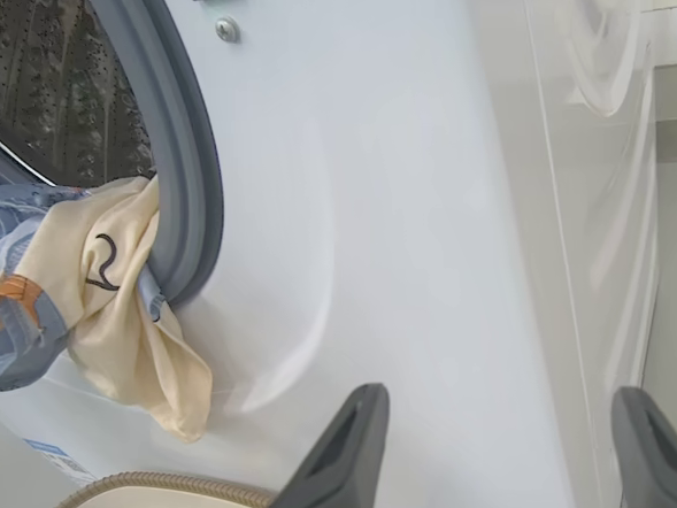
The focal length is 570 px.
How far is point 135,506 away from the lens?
1.713 feet

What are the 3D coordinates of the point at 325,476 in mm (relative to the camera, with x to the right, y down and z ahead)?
(-2, 30, 77)

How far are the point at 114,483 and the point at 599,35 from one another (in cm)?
50.4

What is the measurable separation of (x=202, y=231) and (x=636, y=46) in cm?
31.7

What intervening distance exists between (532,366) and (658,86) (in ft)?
2.788

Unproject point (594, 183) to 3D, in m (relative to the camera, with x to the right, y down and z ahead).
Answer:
(0.132, -0.038, 0.274)

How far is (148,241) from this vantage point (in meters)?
0.329

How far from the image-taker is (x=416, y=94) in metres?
0.172

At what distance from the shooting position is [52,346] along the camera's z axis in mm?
352

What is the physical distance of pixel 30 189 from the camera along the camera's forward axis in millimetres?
393

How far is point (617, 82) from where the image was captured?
321 mm

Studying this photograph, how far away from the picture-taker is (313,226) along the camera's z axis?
0.816 feet

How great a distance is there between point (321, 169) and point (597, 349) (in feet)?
0.635

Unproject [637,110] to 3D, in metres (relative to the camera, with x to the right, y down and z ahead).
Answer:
(0.222, -0.110, 0.390)

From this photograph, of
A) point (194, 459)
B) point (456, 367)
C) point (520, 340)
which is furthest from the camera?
point (194, 459)

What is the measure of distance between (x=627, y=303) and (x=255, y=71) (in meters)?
0.318

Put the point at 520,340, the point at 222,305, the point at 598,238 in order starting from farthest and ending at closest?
the point at 222,305 > the point at 598,238 > the point at 520,340

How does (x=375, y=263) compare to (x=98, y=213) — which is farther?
(x=98, y=213)

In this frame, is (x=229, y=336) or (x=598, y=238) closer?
(x=598, y=238)

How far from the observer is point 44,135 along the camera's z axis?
0.537 metres

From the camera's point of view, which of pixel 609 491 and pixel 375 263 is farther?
pixel 609 491

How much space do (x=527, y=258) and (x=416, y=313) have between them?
0.056 metres

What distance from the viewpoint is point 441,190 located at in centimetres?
18.8
